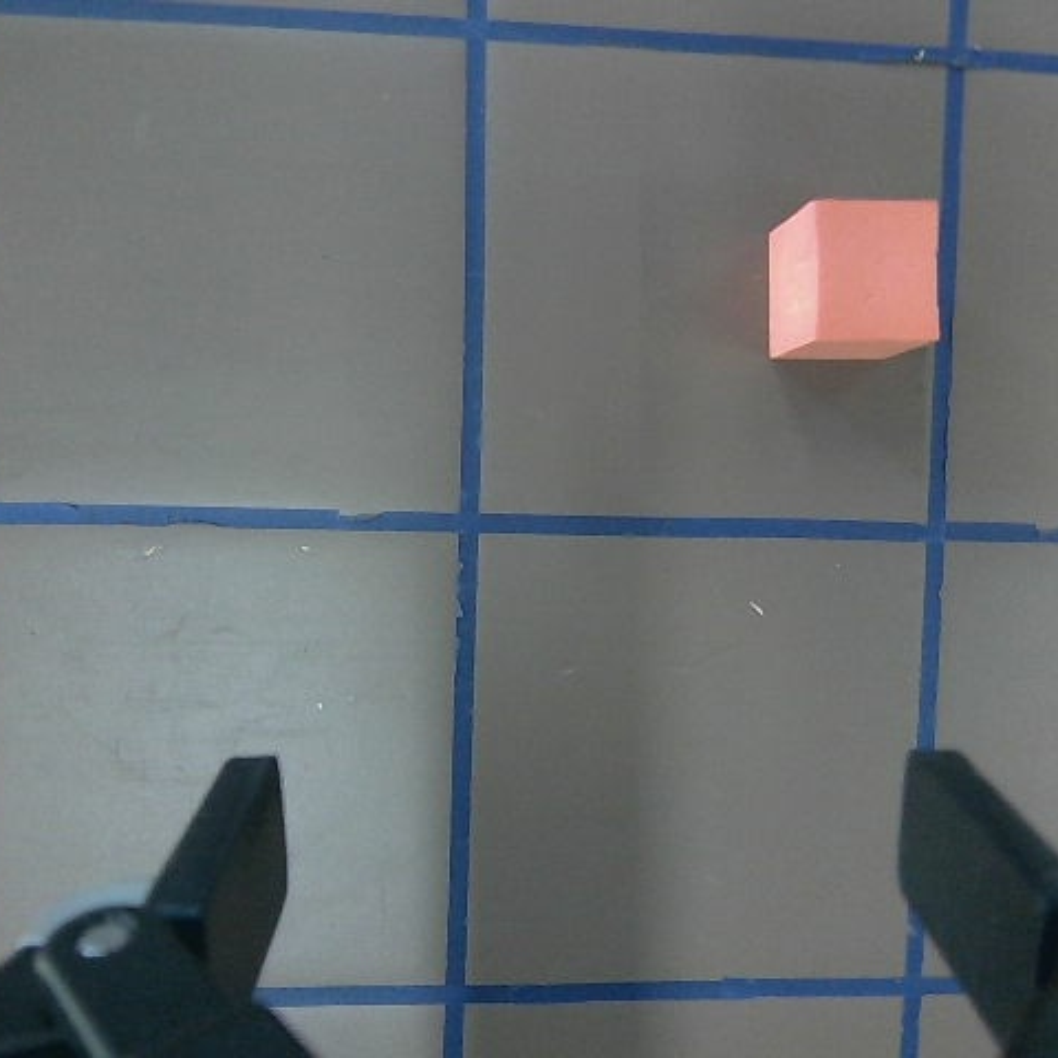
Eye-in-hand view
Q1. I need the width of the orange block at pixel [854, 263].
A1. 3.0 in

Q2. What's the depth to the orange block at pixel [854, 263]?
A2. 18.0 in

